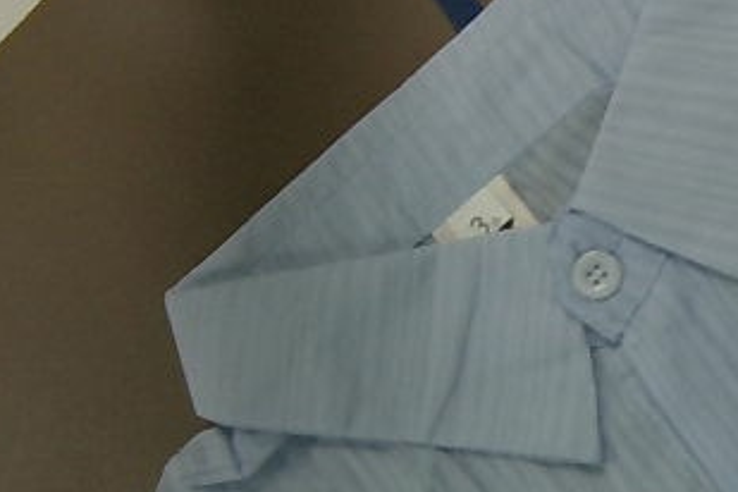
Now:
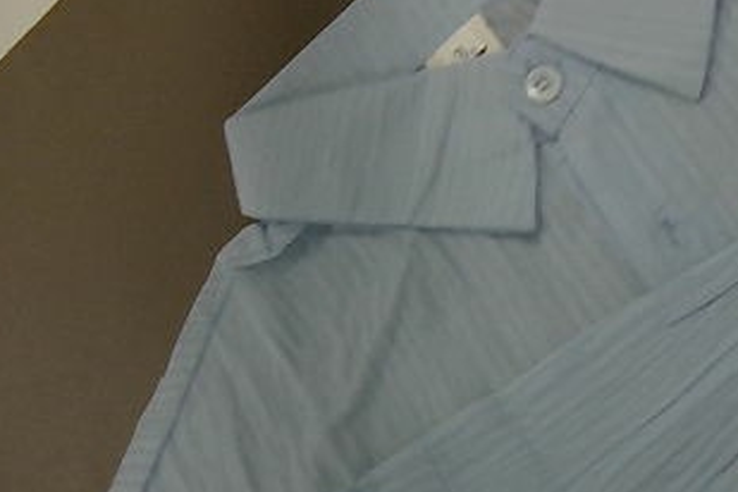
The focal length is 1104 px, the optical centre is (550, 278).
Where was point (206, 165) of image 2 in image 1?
[145, 346]
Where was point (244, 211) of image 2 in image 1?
[200, 413]
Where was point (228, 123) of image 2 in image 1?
[169, 295]
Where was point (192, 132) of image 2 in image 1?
[123, 301]
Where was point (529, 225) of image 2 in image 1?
[590, 455]
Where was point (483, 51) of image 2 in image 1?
[510, 224]
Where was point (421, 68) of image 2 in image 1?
[428, 240]
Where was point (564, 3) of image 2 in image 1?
[619, 169]
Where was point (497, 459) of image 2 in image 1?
out of view
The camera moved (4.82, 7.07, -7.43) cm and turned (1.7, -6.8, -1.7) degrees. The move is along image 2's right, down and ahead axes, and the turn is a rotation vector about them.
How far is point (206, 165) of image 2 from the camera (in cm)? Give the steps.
In image 1: (145, 346)
Lens distortion: small
Corrected for the turn = (145, 346) rotated by (-1.7, 6.8, 1.7) degrees = (285, 366)
Parallax in y = 366 - 165 = 201 px
Pixels from centre = 366 - 278 = 88 px
Depth = (focal length * move down - pixels from centre * move ahead) / parallax = (1104 * 7.07 - 88 * (-7.43)) / 201 = (7805.28 - (-653.84)) / 201 = 8459.12 / 201 = 42.1 cm
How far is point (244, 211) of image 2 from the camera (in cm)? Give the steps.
In image 1: (200, 413)
Lens distortion: small
Corrected for the turn = (200, 413) rotated by (-1.7, 6.8, 1.7) degrees = (334, 434)
Parallax in y = 434 - 211 = 223 px
Pixels from centre = 434 - 278 = 156 px
Depth = (focal length * move down - pixels from centre * move ahead) / parallax = (1104 * 7.07 - 156 * (-7.43)) / 223 = (7805.28 - (-1159.08)) / 223 = 8964.36 / 223 = 40.2 cm
